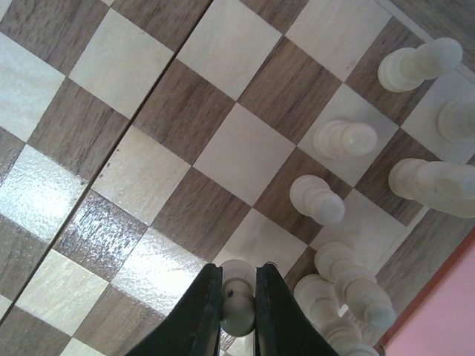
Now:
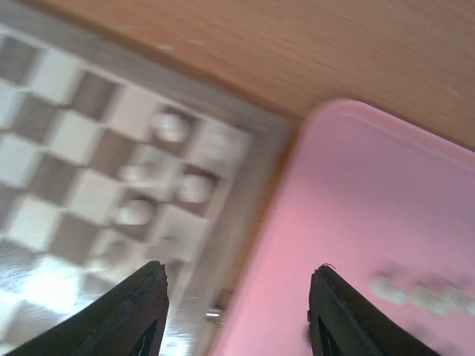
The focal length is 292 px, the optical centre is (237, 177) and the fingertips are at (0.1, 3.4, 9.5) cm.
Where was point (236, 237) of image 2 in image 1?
[437, 259]
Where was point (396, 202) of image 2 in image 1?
out of view
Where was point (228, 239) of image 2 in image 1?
[423, 259]
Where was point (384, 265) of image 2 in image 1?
out of view
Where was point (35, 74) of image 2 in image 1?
out of view
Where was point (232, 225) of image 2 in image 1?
[437, 241]
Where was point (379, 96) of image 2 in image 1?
out of view
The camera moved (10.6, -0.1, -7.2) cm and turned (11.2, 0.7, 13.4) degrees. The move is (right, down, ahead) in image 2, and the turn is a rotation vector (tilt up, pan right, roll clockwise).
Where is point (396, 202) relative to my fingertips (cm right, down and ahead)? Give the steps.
Same point in image 1: out of view, so can't triangulate
Depth ≈ 22.4 cm
Right of the camera = (x − centre x) × depth / focal length = (396 − 237) × 22.4 / 292 = 12.2 cm
Down from the camera = (y − centre y) × depth / focal length = (202 − 177) × 22.4 / 292 = 1.9 cm
From the fingertips = (right, down, depth) − fingertips = (12.2, 1.9, 22.4) − (0.1, 3.4, 9.5) = (12.1, -1.5, 12.9) cm
Between the fingers? no
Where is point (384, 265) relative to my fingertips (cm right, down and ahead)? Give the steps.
Same point in image 1: out of view, so can't triangulate
Depth ≈ 22.0 cm
Right of the camera = (x − centre x) × depth / focal length = (384 − 237) × 22.0 / 292 = 11.1 cm
Down from the camera = (y − centre y) × depth / focal length = (265 − 177) × 22.0 / 292 = 6.6 cm
From the fingertips = (right, down, depth) − fingertips = (11.1, 6.6, 22.0) − (0.1, 3.4, 9.5) = (11.0, 3.2, 12.5) cm
Between the fingers? no
